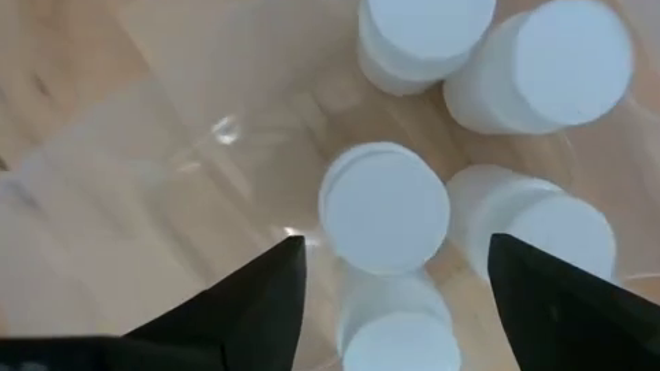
1. What's the camera's distance to the surface at [511, 247], in centimeters? No need to be exact.
9
2. what depth is the surface at [62, 0] at
(in centimeters) No need to be exact.
20
3. the camera and the surface at [141, 163] less than 30 cm apart? Reply YES or NO.
YES
